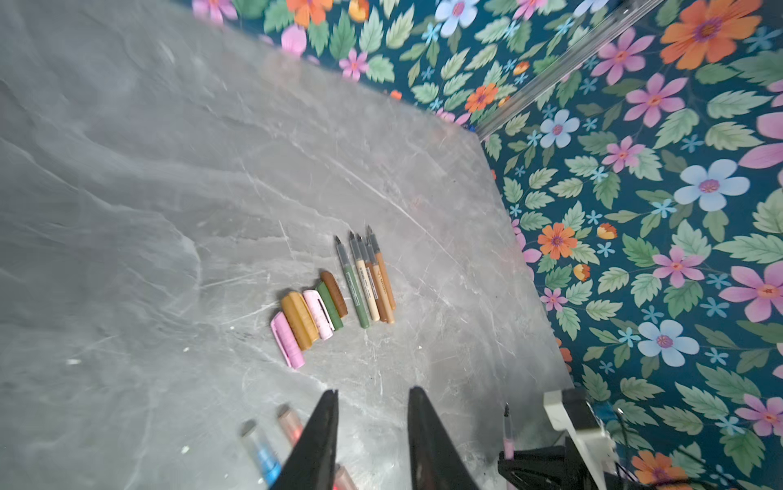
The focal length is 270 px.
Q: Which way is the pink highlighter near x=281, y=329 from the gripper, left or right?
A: It's left for the pink highlighter near x=281, y=329.
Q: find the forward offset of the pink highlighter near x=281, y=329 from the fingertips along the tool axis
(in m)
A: Still 0.164 meters.
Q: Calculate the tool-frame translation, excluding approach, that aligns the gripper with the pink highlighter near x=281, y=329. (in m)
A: Move 0.097 meters left and 0.114 meters down.
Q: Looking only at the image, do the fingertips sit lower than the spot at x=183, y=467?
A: No.
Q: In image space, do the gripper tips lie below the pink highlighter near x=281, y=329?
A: Yes.
